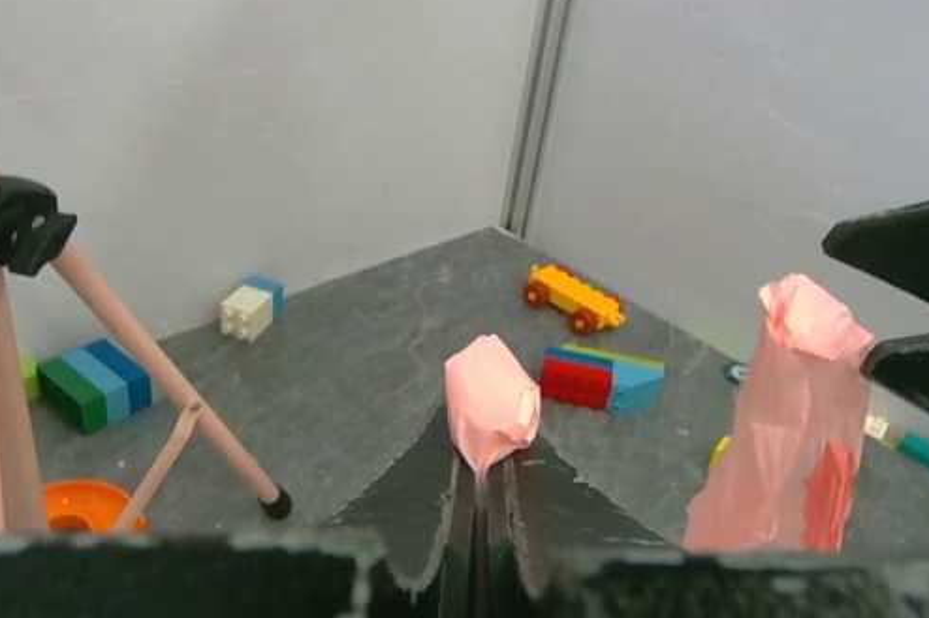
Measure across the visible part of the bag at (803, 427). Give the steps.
Actual span ≈ 3.6 cm
Endpoints: (736, 410), (862, 442)
Apparent span = √((862 - 736)² + (442 - 410)²) = 130 px
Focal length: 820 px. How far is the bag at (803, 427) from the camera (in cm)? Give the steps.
Distance = focal length × actual span / apparent span = 820 × 3.6 / 130 = 22.7 cm
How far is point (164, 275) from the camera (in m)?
0.706
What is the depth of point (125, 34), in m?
0.589
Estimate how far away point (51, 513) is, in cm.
52.4
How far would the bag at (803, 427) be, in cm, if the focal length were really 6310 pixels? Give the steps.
Distance = focal length × actual span / apparent span = 6310 × 3.6 / 130 = 174.7 cm
